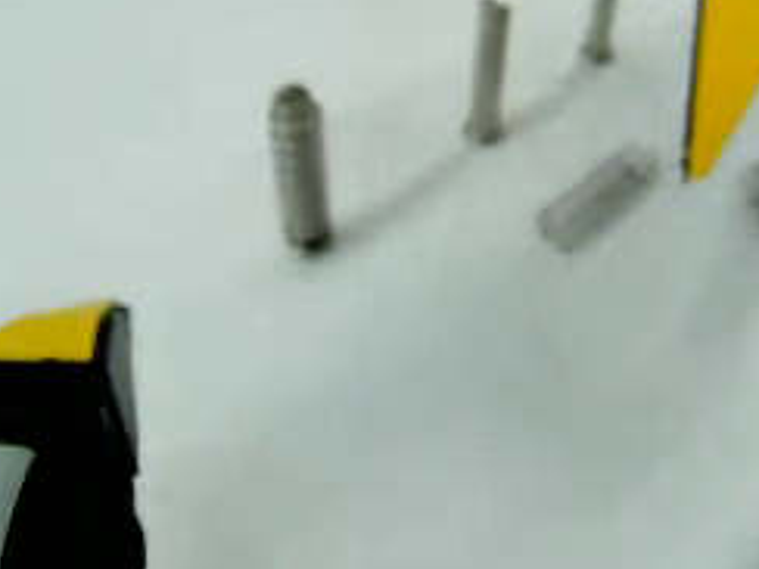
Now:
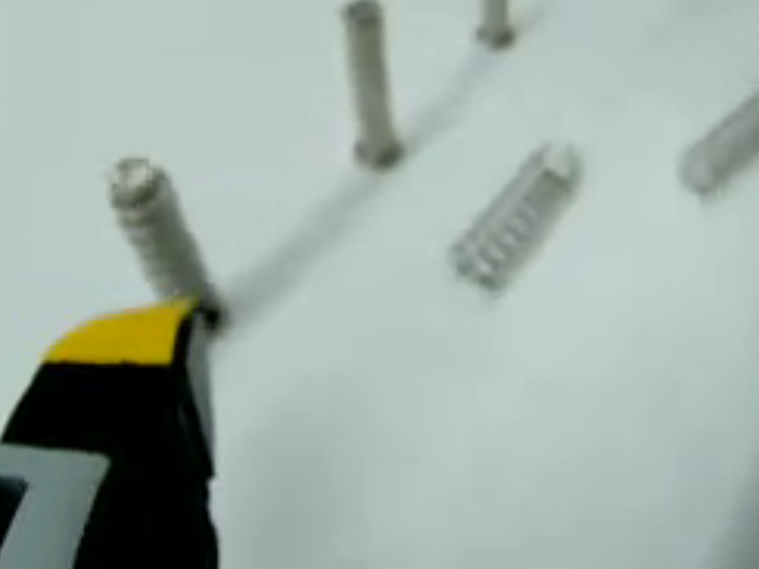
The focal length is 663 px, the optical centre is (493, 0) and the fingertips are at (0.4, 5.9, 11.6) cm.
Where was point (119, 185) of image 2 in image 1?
[277, 103]
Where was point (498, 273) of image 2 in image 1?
[576, 245]
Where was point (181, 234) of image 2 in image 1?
[319, 159]
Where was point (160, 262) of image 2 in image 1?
[296, 178]
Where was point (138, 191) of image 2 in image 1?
[293, 111]
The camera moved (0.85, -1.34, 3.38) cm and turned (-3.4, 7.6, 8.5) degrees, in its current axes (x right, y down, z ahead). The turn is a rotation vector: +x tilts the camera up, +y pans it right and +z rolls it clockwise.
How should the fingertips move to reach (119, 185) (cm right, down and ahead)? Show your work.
Match in image 1: (277, 103)
Lens distortion: too large to triangulate
Depth by eye ≈ 12.2 cm
Right of the camera ≈ -8.0 cm
Down from the camera ≈ 4.0 cm
From the fingertips = (right, down, depth) - fingertips = (-8.0, 4.0, 12.2) - (0.4, 5.9, 11.6) = (-8.4, -1.9, 0.6) cm
If I closed now, would that point be between the fingertips? no
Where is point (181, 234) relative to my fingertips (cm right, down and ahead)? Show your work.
Match in image 1: (319, 159)
Lens distortion: too large to triangulate
Depth by eye ≈ 13.6 cm
Right of the camera ≈ -7.3 cm
Down from the camera ≈ 5.5 cm
From the fingertips = (right, down, depth) - fingertips = (-7.3, 5.5, 13.6) - (0.4, 5.9, 11.6) = (-7.7, -0.4, 2.0) cm
If I closed now, would that point be between the fingertips? no
